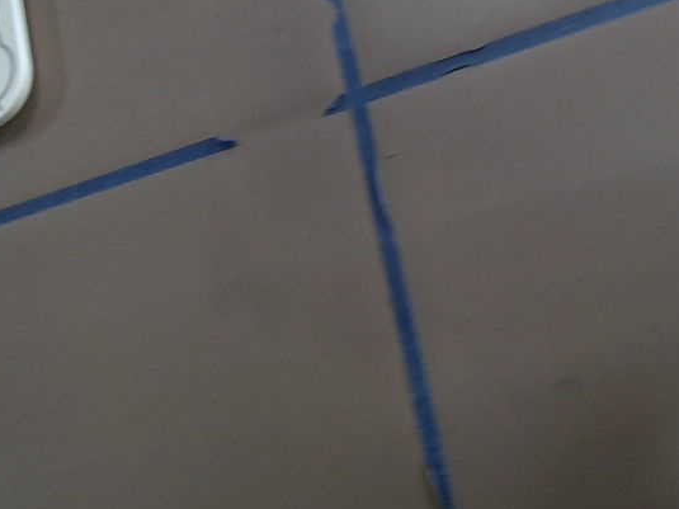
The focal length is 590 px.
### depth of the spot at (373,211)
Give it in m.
0.313 m.

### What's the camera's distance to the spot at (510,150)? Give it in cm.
29.5 cm.

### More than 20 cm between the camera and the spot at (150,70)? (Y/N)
Y.

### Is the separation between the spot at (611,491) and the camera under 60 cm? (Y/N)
Y.

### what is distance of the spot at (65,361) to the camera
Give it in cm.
36.2 cm.

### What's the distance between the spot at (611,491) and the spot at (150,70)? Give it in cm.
33.9 cm.

